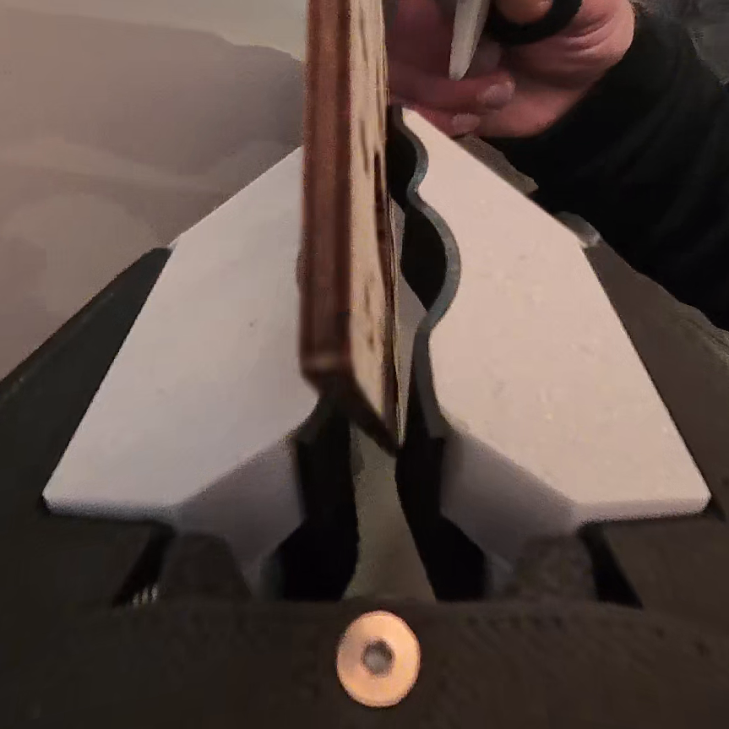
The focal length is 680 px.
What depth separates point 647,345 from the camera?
3.18 inches

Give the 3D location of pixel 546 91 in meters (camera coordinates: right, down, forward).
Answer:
(0.075, -0.112, 0.259)

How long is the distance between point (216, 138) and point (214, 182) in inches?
0.68

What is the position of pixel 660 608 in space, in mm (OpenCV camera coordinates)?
(24, 19, 62)

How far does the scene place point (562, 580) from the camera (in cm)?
6.3

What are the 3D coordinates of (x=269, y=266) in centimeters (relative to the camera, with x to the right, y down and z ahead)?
(-1.3, -1.4, 9.1)

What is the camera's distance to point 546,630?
0.188ft

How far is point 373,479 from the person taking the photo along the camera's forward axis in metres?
0.212

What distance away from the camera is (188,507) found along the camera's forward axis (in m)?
0.069

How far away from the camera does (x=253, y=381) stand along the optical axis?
0.259 ft

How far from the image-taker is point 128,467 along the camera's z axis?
72 millimetres

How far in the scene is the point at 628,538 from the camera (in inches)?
2.61

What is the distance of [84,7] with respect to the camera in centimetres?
18.9
